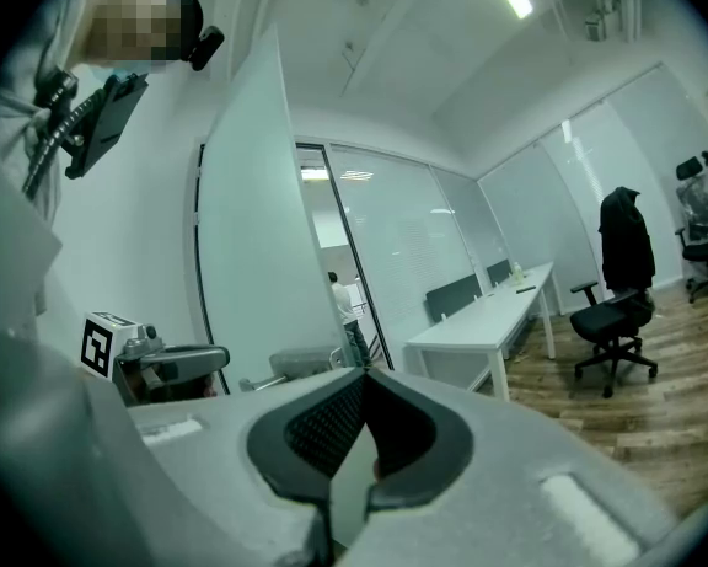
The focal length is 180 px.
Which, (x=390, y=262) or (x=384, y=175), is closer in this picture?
(x=390, y=262)

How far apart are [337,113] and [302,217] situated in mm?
1297

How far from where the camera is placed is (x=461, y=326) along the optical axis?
99.4 cm

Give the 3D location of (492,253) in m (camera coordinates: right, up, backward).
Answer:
(1.679, 0.348, -1.895)

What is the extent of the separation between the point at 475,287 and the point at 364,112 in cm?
217.4

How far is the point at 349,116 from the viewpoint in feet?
4.82

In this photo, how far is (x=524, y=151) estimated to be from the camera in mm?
1543

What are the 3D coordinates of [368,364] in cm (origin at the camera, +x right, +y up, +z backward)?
(21.3, -130.3, -285.2)

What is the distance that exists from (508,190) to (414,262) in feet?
6.98

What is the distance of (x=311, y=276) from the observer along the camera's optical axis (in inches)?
39.96

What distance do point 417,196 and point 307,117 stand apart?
1.22 metres

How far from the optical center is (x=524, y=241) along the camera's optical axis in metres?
1.91

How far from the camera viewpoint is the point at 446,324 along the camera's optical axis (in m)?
1.17

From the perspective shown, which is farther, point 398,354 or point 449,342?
point 398,354

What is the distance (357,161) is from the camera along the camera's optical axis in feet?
4.43

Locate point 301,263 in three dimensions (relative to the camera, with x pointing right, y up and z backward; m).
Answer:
(-0.288, 0.106, -1.005)

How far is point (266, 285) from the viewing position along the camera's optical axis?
2.982 ft

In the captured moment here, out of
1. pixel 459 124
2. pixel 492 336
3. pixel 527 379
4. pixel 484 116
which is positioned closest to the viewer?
pixel 492 336

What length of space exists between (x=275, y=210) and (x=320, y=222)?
213.4cm

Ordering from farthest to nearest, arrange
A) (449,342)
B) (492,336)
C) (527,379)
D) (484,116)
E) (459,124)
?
(459,124) → (484,116) → (527,379) → (449,342) → (492,336)

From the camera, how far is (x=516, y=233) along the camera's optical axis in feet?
6.48

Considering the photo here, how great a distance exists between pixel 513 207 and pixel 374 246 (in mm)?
2328

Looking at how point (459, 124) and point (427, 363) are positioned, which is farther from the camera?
point (459, 124)
